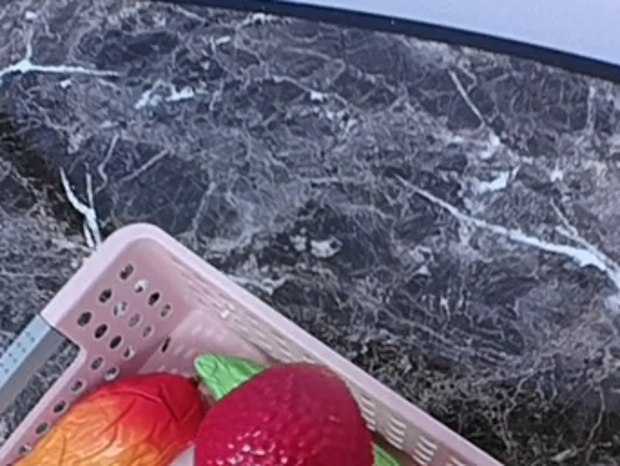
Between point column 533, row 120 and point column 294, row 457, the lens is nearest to point column 294, row 457.
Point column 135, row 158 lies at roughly 0.399 metres from the camera.
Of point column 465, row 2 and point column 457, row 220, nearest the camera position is point column 457, row 220.
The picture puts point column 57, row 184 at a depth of 0.400 metres.
